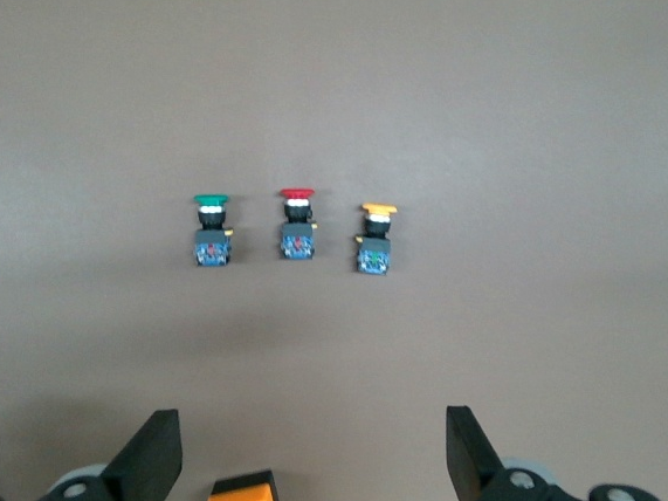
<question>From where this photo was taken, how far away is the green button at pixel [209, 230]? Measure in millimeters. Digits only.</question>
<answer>498</answer>
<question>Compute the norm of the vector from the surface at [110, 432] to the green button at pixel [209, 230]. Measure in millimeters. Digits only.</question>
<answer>276</answer>
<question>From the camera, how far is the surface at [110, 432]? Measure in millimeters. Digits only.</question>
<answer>541</answer>
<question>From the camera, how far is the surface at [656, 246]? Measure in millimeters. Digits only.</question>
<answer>538</answer>
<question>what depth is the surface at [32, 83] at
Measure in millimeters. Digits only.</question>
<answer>501</answer>
